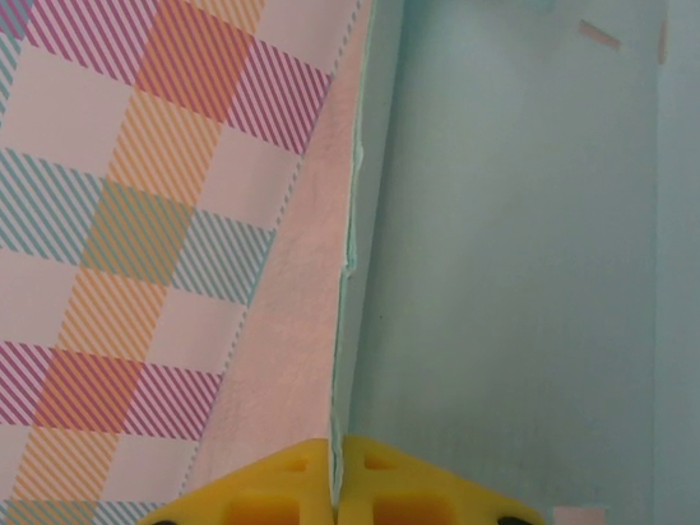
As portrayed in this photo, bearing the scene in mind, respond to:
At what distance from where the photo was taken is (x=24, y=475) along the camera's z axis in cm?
49.7

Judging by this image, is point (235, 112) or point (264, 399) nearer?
point (264, 399)

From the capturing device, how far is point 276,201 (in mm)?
538

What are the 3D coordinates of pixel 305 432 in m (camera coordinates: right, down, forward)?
(-0.034, 0.129, 0.375)

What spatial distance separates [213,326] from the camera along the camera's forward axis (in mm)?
546

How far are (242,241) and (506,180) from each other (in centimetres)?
42.9

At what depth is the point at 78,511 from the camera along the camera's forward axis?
1.752 feet

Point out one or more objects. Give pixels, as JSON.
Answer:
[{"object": "paper box", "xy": [518, 289]}]

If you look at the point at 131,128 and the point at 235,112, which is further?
the point at 235,112

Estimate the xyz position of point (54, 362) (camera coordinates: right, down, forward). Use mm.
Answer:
(-293, 99, 480)

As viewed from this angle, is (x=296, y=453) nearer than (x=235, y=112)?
Yes

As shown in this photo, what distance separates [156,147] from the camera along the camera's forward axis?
470 mm

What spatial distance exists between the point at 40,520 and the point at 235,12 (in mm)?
564

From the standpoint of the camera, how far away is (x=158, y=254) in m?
0.498

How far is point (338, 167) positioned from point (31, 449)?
0.423 m

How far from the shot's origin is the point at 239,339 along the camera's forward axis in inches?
20.59

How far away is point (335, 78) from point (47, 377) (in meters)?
0.411

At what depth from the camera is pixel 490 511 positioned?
6.4 centimetres
